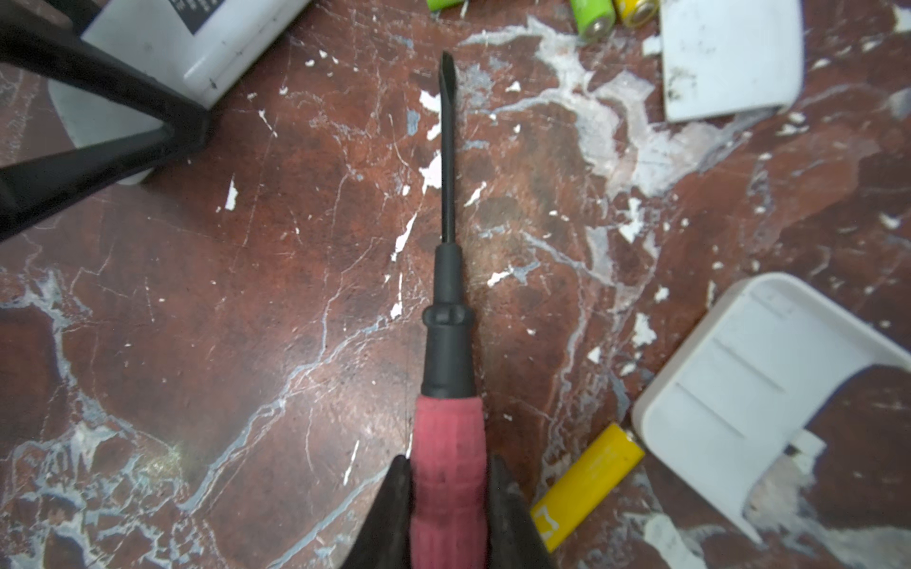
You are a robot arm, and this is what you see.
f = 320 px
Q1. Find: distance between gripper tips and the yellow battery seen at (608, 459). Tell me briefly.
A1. Estimated at 4.8 cm.

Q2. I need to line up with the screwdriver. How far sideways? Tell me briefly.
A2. 0.2 cm right, approximately.

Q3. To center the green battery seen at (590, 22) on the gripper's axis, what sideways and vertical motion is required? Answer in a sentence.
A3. Go 4.7 cm right and 11.1 cm up.

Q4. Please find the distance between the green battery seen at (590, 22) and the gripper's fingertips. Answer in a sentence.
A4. The gap is 13.6 cm.

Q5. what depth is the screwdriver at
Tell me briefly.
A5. Maybe 7.5 cm.

